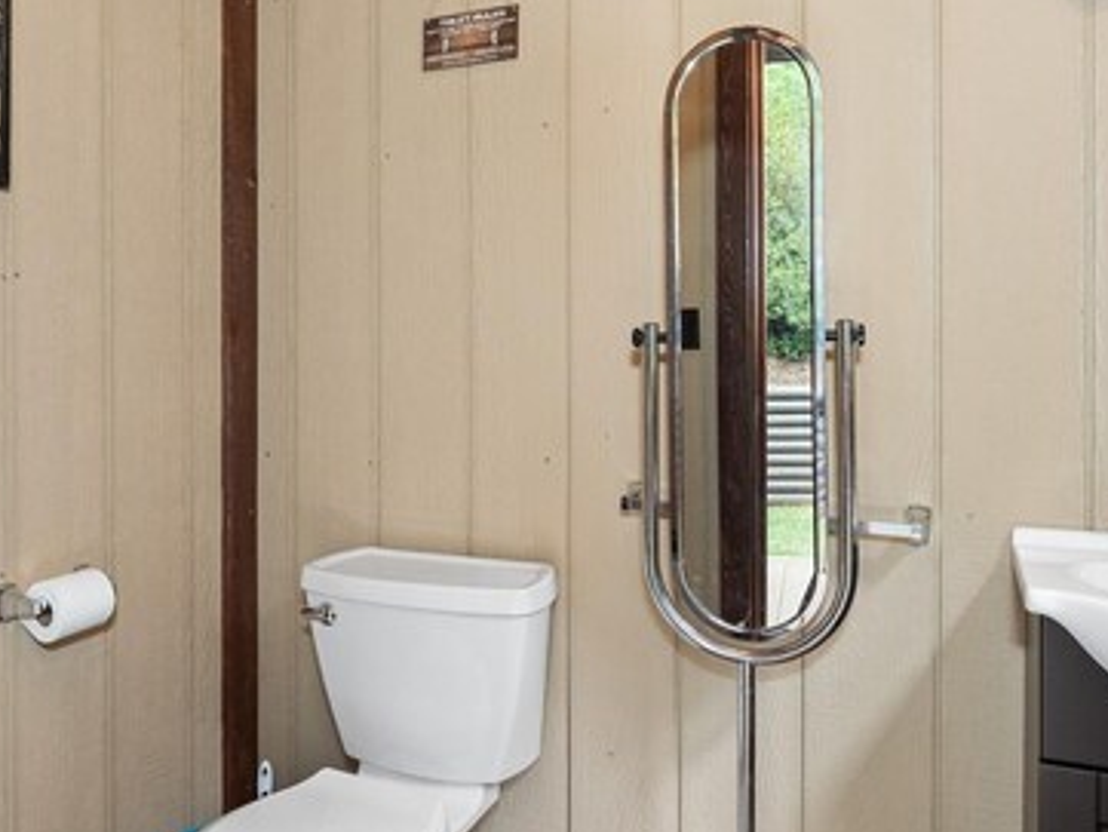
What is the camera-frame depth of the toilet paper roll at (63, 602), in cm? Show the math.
Edges: (21, 624), (116, 592)
True span across the view ≈ 15.8 cm
Span in the image = √((116 - 21)² + (624 - 592)²) = 100 px
Focal length ≈ 1000 px
Distance = focal length × true span / span in the image = 1000 × 15.8 / 100 = 158.0 cm
